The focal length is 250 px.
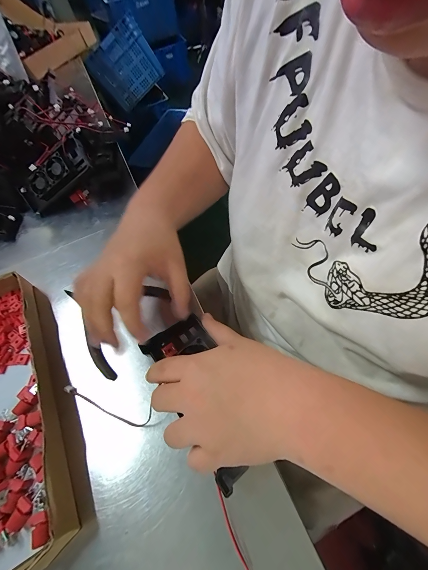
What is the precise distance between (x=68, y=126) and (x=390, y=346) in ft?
1.978

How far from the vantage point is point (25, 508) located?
0.216 meters

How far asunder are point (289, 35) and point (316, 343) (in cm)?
27.2

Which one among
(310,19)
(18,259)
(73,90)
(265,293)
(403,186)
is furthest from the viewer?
(73,90)

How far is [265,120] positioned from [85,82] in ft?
2.835

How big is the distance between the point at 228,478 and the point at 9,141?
0.608 meters

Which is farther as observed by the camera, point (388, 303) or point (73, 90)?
point (73, 90)

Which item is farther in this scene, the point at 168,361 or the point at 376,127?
the point at 168,361

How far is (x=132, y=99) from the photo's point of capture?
1.632 metres

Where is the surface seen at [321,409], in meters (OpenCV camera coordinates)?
(0.071, 0.082, 0.163)

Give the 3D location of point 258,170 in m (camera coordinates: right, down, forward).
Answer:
(0.045, -0.116, 0.252)

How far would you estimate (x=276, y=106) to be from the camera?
0.702 ft

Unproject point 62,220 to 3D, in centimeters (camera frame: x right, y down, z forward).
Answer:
(-27.1, -11.6, 44.8)

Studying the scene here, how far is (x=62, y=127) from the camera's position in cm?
46.0

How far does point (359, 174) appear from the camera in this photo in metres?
0.170

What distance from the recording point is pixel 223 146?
12.86 inches

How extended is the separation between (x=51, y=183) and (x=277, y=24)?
1.316 ft

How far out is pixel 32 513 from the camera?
0.215 m

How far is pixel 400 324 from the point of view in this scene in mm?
182

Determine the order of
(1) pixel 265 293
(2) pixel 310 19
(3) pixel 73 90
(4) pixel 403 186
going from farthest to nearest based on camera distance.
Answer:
(3) pixel 73 90
(1) pixel 265 293
(2) pixel 310 19
(4) pixel 403 186

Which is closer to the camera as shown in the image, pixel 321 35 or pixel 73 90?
pixel 321 35

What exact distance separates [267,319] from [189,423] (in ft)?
0.519

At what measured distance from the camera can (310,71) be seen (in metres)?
0.182
